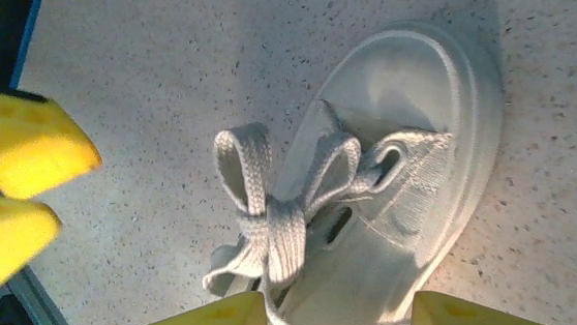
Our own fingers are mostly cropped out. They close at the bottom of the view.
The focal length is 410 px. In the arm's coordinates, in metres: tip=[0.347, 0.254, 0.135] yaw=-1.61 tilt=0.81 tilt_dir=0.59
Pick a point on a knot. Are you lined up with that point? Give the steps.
Knot: pixel (281, 224)
Where the gripper would land if lowered vertically: (472, 267)
Gap right in the image ~ -0.040 m
Gap up in the image ~ 0.020 m
Image right, in the arm's axes = (cos(yaw), sin(yaw)) = (cos(-1.61), sin(-1.61)) = (-0.039, -0.999)
Image up, in the arm's axes = (-sin(yaw), cos(yaw)) = (0.999, -0.039)
Move = gap right * image right + gap up * image up = -0.040 * (-0.039, -0.999) + 0.020 * (0.999, -0.039) = (0.022, 0.039) m
Target = tip + move = (0.347, 0.254) + (0.022, 0.039) = (0.369, 0.293) m
Length of the move = sqrt(0.022**2 + 0.039**2) = 0.045 m
Lined up (within 0.02 m)? 0.045 >= 0.02, so no
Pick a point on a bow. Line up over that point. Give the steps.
Bow: pixel (271, 204)
Where the gripper would land if lowered vertically: (472, 267)
Gap right in the image ~ -0.042 m
Gap up in the image ~ 0.027 m
Image right, in the arm's axes = (cos(yaw), sin(yaw)) = (cos(-1.61), sin(-1.61)) = (-0.039, -0.999)
Image up, in the arm's axes = (-sin(yaw), cos(yaw)) = (0.999, -0.039)
Move = gap right * image right + gap up * image up = -0.042 * (-0.039, -0.999) + 0.027 * (0.999, -0.039) = (0.029, 0.041) m
Target = tip + move = (0.347, 0.254) + (0.029, 0.041) = (0.376, 0.295) m
Length of the move = sqrt(0.029**2 + 0.041**2) = 0.050 m
Lined up before moving (within 0.02 m)? 0.050 >= 0.02, so no
